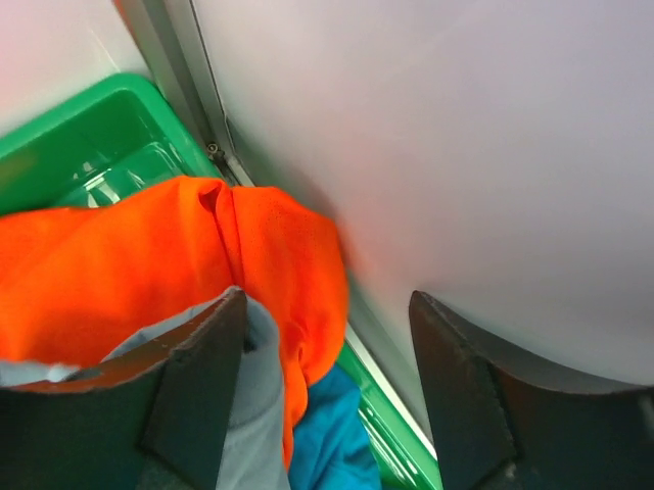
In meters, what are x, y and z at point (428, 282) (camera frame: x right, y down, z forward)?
(0.033, 0.011, 0.135)

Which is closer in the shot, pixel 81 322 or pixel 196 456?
pixel 196 456

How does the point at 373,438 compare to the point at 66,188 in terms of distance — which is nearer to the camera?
the point at 373,438

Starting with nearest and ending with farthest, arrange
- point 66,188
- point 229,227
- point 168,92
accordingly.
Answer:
point 229,227
point 168,92
point 66,188

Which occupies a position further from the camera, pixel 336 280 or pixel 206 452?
pixel 336 280

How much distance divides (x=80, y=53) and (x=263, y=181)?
119 mm

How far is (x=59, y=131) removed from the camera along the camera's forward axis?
0.222m

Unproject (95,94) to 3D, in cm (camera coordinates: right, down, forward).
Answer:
(-13.2, -8.7, 22.2)

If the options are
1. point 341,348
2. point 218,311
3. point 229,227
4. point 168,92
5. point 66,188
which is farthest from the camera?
point 66,188

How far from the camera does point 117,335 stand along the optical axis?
0.198 meters

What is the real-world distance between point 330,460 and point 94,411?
0.201m

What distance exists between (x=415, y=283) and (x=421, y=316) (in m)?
0.016

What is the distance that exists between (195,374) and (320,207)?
114mm

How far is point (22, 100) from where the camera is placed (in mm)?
208

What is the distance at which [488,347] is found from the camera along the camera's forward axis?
0.092 meters

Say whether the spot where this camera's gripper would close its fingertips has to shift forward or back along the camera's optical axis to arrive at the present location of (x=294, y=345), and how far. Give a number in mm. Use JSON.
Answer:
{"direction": "forward", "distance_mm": 40}

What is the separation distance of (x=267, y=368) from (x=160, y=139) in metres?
0.187

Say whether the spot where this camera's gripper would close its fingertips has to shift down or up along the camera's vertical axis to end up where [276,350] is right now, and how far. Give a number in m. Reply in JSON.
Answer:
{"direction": "down", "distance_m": 0.020}

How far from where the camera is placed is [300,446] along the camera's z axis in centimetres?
22.5

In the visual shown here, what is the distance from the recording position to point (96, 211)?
0.236 m

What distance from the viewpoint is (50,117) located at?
8.59 inches

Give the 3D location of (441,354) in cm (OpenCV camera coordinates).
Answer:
(3.1, 2.9, 11.0)

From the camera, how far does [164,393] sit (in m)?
0.078

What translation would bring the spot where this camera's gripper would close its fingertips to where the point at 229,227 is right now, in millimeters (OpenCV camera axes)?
(-45, -30, 34)

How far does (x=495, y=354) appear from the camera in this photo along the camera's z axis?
3.45 inches

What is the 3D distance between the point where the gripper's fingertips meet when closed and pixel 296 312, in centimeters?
4.5
